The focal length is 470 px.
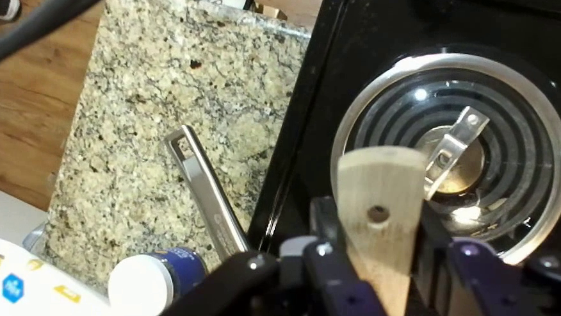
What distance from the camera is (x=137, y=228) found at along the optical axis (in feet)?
1.756

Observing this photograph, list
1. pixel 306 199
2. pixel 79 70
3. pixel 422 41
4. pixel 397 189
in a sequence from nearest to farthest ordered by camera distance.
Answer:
1. pixel 397 189
2. pixel 422 41
3. pixel 306 199
4. pixel 79 70

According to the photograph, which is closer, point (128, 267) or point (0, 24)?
point (128, 267)

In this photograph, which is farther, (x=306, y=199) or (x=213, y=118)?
(x=213, y=118)

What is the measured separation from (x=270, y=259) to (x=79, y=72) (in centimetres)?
168.4

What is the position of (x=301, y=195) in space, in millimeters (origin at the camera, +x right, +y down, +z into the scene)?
(19, 34, 419)

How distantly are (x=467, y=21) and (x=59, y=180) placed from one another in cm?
48.0

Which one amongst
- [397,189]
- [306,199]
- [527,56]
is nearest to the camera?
[397,189]

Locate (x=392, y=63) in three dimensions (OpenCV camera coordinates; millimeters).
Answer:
(93, -77, 393)

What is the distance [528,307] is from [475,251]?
0.032m

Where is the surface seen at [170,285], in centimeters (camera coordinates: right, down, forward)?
(-10.3, 11.9, 43.3)

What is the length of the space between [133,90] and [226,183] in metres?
0.158

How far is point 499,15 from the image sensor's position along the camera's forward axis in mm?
370

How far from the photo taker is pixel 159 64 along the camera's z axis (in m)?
0.536

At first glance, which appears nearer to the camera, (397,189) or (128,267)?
(397,189)

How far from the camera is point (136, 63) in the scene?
1.796 ft

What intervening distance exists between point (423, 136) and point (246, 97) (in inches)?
7.90

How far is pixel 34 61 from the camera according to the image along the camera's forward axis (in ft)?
5.563

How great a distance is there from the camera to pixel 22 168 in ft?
5.568

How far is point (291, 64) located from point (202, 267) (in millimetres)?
230

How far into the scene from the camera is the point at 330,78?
414 millimetres

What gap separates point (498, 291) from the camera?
101 millimetres

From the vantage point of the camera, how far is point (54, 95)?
1664mm
